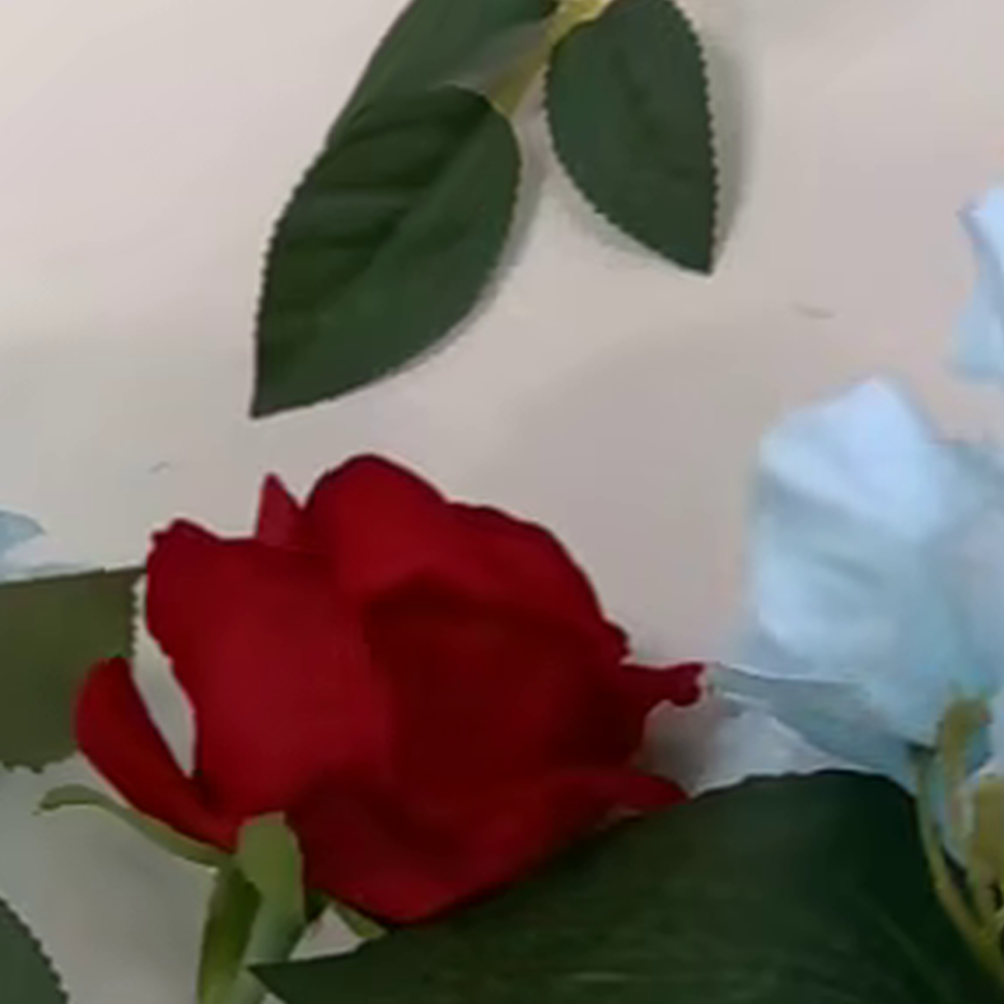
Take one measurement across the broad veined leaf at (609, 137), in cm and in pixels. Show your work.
True size ≈ 3.0 cm
Opposite edges: (554, 145), (710, 125)
Size in pixels = √((710 - 554)² + (145 - 125)²) = 157 px
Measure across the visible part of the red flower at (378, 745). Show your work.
True size ≈ 5.7 cm
Opposite edges: (317, 887), (481, 508)
Size in pixels = √((481 - 317)² + (887 - 508)²) = 413 px
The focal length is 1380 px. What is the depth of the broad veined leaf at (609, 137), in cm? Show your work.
Distance from the camera = focal length × true size / size in pixels = 1380 × 3.0 / 157 = 26.4 cm
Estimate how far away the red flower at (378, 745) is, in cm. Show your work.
Distance from the camera = focal length × true size / size in pixels = 1380 × 5.7 / 413 = 19.0 cm
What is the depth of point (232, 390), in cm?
29.1
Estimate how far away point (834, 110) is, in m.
0.24
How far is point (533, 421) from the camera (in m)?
0.26
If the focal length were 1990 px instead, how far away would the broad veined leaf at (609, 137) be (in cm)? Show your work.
Distance from the camera = focal length × true size / size in pixels = 1990 × 3.0 / 157 = 38.0 cm
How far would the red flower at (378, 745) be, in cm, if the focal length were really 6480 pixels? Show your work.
Distance from the camera = focal length × true size / size in pixels = 6480 × 5.7 / 413 = 89.4 cm
